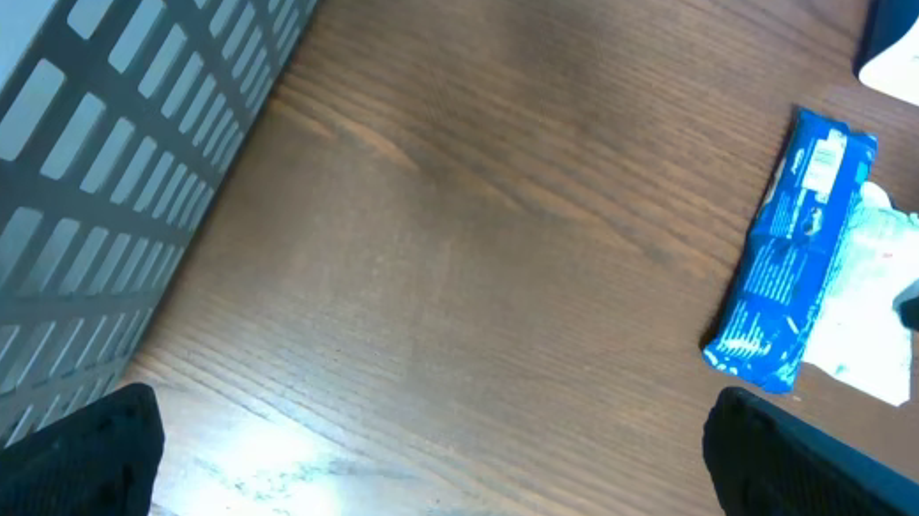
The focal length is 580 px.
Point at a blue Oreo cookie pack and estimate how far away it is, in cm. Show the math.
Location: (757, 347)
Edge pixels: (744, 378), (841, 124)
Size in pixels = √((841 - 744)² + (378 - 124)²) = 272 px
Actual size ≈ 18.3 cm
Distance from the camera = focal length × actual size / size in pixels = 580 × 18.3 / 272 = 39.0 cm
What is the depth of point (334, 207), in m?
0.377
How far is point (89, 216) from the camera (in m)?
0.191
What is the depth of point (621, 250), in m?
0.388
